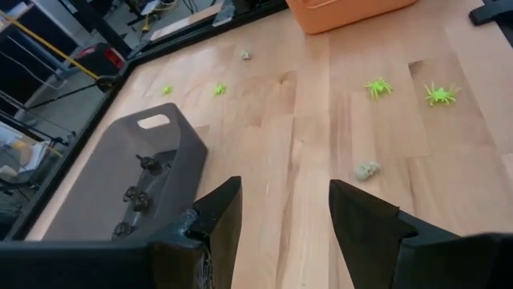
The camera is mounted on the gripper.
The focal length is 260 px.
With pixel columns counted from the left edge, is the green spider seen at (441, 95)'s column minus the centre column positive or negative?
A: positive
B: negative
A: positive
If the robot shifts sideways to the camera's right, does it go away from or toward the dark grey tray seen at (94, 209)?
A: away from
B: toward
A: away from
